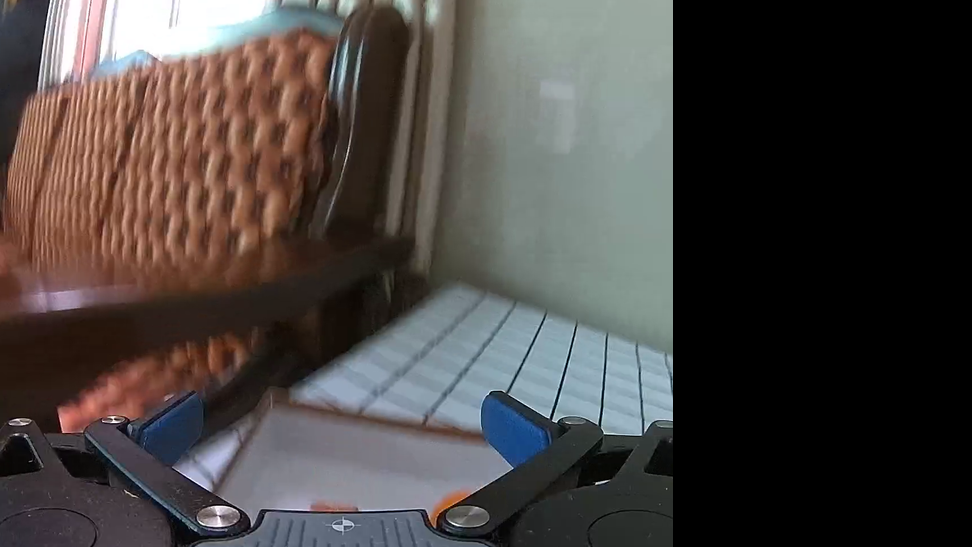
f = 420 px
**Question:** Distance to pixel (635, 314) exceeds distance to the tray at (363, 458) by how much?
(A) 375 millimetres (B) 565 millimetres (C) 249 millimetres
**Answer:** (C) 249 millimetres

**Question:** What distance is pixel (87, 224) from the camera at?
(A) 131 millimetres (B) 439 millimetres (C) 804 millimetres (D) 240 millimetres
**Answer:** (C) 804 millimetres

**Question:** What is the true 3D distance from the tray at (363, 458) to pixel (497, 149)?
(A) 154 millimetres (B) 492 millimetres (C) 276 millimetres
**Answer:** (B) 492 millimetres

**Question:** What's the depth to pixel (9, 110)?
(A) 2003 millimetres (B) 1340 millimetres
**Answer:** (B) 1340 millimetres

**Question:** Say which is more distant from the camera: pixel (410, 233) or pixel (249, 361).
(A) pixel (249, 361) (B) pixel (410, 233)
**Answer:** (B) pixel (410, 233)

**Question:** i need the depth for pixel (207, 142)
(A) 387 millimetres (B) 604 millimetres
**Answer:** (B) 604 millimetres

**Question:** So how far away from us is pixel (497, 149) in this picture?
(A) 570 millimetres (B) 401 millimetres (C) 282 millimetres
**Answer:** (A) 570 millimetres

